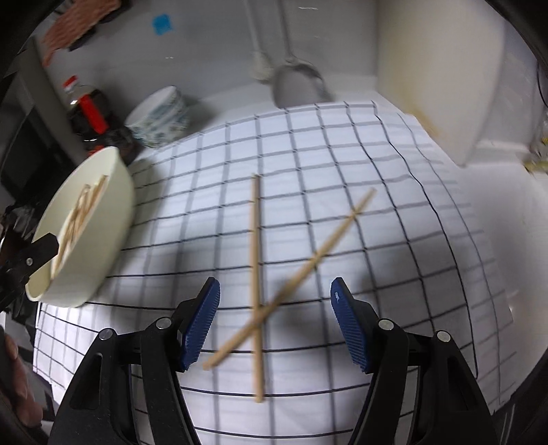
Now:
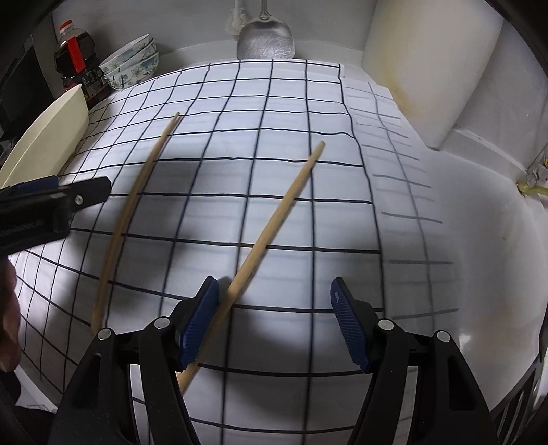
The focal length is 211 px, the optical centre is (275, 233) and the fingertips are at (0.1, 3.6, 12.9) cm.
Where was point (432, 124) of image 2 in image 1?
[459, 145]
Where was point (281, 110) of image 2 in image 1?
[348, 160]
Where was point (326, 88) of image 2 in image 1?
[372, 130]
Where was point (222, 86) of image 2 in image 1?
[281, 139]
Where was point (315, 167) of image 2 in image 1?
[401, 215]
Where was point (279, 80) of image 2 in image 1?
[330, 127]
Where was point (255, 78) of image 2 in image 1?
[308, 128]
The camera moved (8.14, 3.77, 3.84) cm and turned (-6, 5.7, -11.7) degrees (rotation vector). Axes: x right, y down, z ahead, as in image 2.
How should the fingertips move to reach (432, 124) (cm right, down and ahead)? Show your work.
In image 1: (459, 145)
Lens distortion: too large to triangulate
Depth ≈ 17.6 cm
Right of the camera ≈ 18.9 cm
Down from the camera ≈ -13.2 cm
From the fingertips = (right, down, depth) - fingertips = (18.9, -13.2, 17.6) - (0.1, 3.6, 12.9) = (18.8, -16.8, 4.7) cm
Is that point where the fingertips would close? no
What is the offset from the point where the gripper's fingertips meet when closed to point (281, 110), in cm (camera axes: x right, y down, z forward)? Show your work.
In image 1: (348, 160)
Lens distortion: too large to triangulate
Depth ≈ 20.2 cm
Right of the camera ≈ 0.6 cm
Down from the camera ≈ -13.5 cm
From the fingertips = (right, down, depth) - fingertips = (0.6, -13.5, 20.2) - (0.1, 3.6, 12.9) = (0.5, -17.1, 7.3) cm
Is that point where the fingertips would close? no
